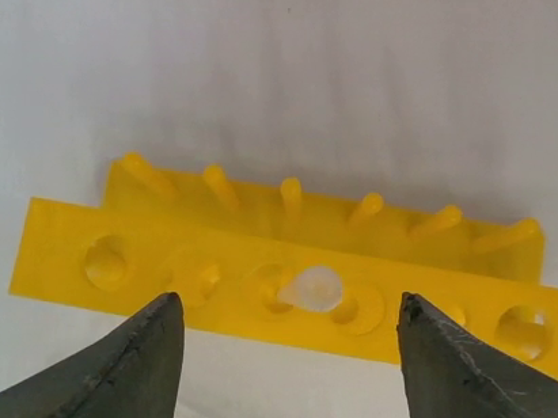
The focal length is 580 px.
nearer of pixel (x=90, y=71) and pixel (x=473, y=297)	Pixel (x=473, y=297).
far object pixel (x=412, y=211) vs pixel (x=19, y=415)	Pixel (x=412, y=211).
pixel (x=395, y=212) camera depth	0.301 m.
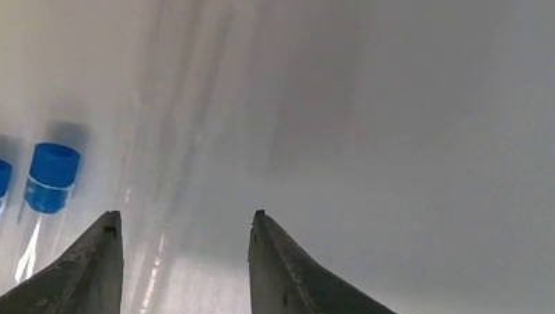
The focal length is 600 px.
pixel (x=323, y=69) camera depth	0.156 m.
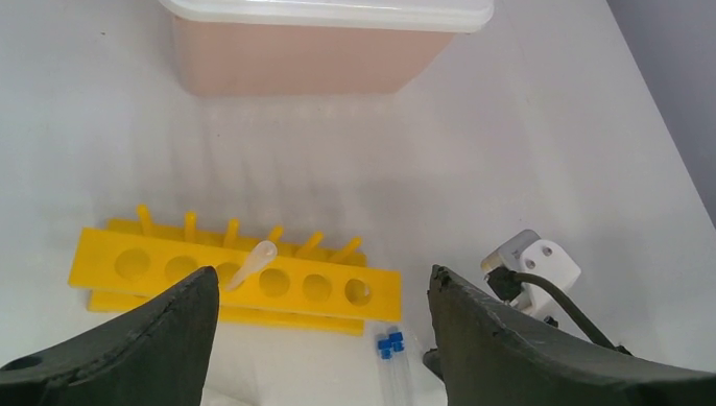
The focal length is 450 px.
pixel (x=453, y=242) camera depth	0.489 m.
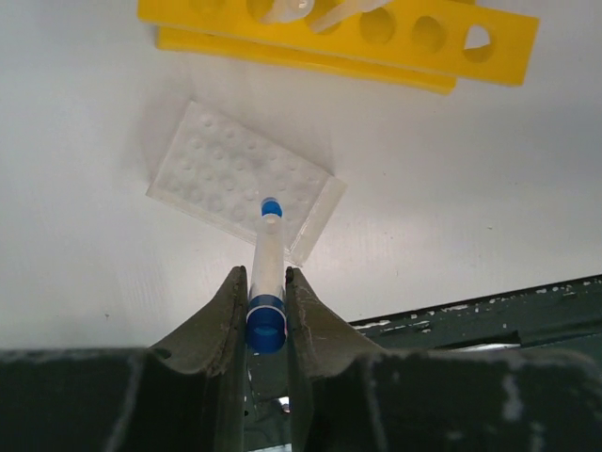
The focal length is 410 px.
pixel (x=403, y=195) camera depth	0.361 m.
